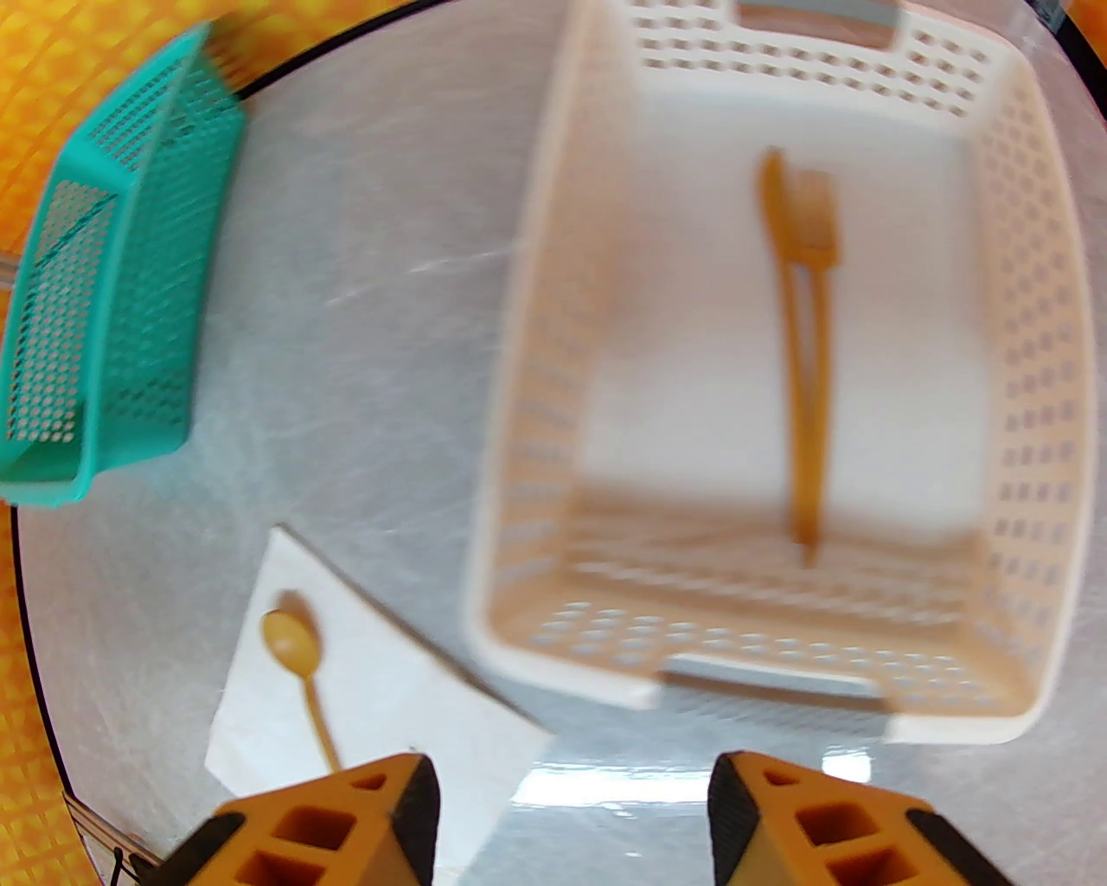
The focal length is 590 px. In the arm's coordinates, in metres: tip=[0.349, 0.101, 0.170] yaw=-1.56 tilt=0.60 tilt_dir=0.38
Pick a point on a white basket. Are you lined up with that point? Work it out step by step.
White basket: pixel (632, 548)
Where the gripper would land if lowered vertically: (646, 634)
Gap right in the picture ~ -0.011 m
Gap up in the picture ~ 0.029 m
Picture right, in the arm's axes = (cos(yaw), sin(yaw)) = (cos(-1.56), sin(-1.56)) = (0.011, -1.000)
Picture up, in the arm's axes = (-sin(yaw), cos(yaw)) = (1.000, 0.011)
Move = gap right * picture right + gap up * picture up = -0.011 * (0.011, -1.000) + 0.029 * (1.000, 0.011) = (0.029, 0.011) m
New position = tip + move = (0.349, 0.101) + (0.029, 0.011) = (0.378, 0.112) m
Length of the move = sqrt(0.029**2 + 0.011**2) = 0.031 m
Lined up (within 0.02 m)? 0.031 >= 0.02, so no
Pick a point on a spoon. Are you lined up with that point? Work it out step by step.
Spoon: pixel (294, 644)
Where the gripper would land if lowered vertically: (646, 634)
Gap right in the picture ~ -0.196 m
Gap up in the picture ~ -0.030 m
Picture right, in the arm's axes = (cos(yaw), sin(yaw)) = (cos(-1.56), sin(-1.56)) = (0.011, -1.000)
Picture up, in the arm's axes = (-sin(yaw), cos(yaw)) = (1.000, 0.011)
Move = gap right * picture right + gap up * picture up = -0.196 * (0.011, -1.000) + (-0.030) * (1.000, 0.011) = (-0.032, 0.196) m
New position = tip + move = (0.349, 0.101) + (-0.032, 0.196) = (0.317, 0.297) m
Length of the move = sqrt((-0.032)**2 + 0.196**2) = 0.199 m
Lined up (within 0.02 m)? 0.199 >= 0.02, so no
